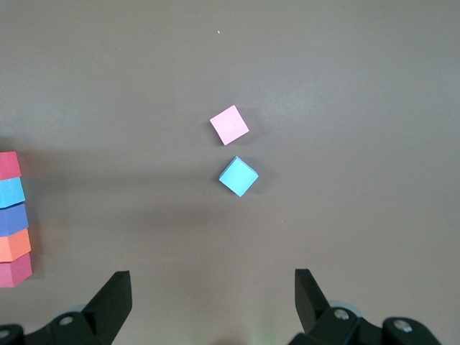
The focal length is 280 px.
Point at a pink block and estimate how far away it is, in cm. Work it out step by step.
Location: (228, 123)
Edge pixels: (222, 112), (236, 137)
Apparent span = sqrt((236 - 222)^2 + (137 - 112)^2) = 29 px
Actual span: about 5.9 cm
Distance = focal length * actual span / apparent span = 280 * 5.9 / 29 = 57.0 cm
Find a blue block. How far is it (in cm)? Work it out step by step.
Location: (238, 176)
Edge pixels: (227, 167), (250, 186)
Apparent span = sqrt((250 - 227)^2 + (186 - 167)^2) = 30 px
Actual span: about 6.2 cm
Distance = focal length * actual span / apparent span = 280 * 6.2 / 30 = 57.9 cm
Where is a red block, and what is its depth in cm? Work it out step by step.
Location: (10, 170)
Edge pixels: (10, 152), (10, 178)
Apparent span = 178 - 152 = 26 px
Actual span: about 6.1 cm
Distance = focal length * actual span / apparent span = 280 * 6.1 / 26 = 65.7 cm
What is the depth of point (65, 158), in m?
0.648
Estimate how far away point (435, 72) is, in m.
0.601
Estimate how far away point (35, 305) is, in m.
0.709
